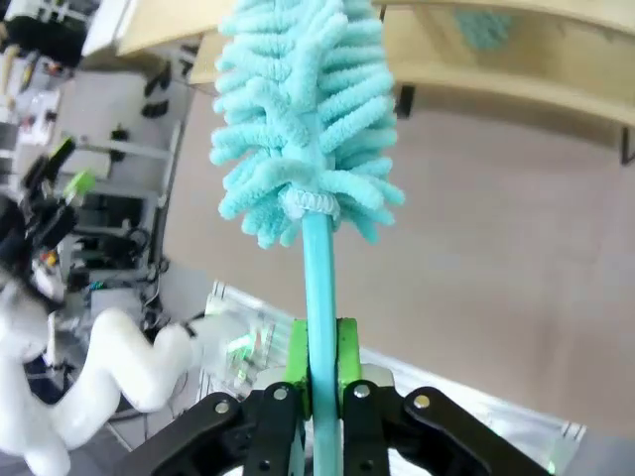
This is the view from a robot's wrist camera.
Estimate, in the real 3D scene, the distance from the surface at (158, 26) to the surface at (121, 188).
182.3 centimetres
The surface at (90, 99) is how far from the camera?
312.3 centimetres
Checking: how far is the surface at (516, 185) from the surface at (193, 218)?
72.5 centimetres
So how far away from us is the surface at (121, 188) in this picture?
198.3 centimetres
In terms of distance to the camera, which is greater: the surface at (193, 218) or the surface at (158, 26)?
the surface at (193, 218)
Hey, which is nearer the camera, the surface at (290, 214) or the surface at (516, 185)?
the surface at (290, 214)
